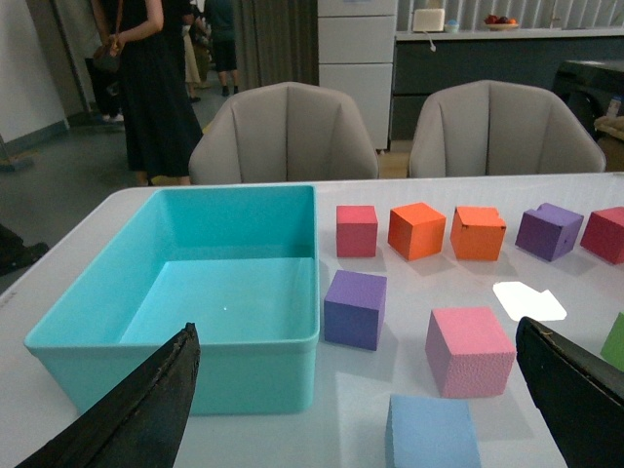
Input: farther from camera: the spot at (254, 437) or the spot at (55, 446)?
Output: spot at (254, 437)
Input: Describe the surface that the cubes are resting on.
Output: They are resting on a smooth white tabletop.
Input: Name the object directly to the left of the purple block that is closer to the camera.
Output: the open turquoise bin
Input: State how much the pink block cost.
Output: I can't tell the pink block's price from a photo.
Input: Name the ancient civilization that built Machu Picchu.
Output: the Inca
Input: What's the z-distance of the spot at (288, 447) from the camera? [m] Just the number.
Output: 0.338
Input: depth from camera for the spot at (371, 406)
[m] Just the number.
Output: 0.371
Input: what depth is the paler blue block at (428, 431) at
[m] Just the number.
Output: 0.279
